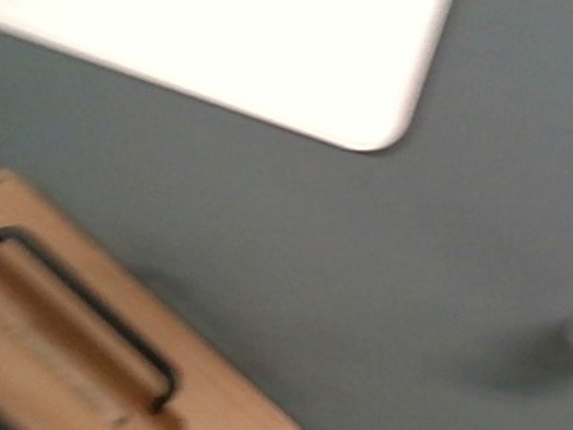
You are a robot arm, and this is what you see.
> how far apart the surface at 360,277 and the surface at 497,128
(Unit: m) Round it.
around 0.17 meters
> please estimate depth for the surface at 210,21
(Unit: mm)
around 599 millimeters
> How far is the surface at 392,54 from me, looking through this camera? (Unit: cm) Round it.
around 57 centimeters
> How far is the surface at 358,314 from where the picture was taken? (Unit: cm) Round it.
around 61 centimeters
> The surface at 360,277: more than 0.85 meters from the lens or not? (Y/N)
N
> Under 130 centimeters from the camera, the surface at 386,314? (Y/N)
Y
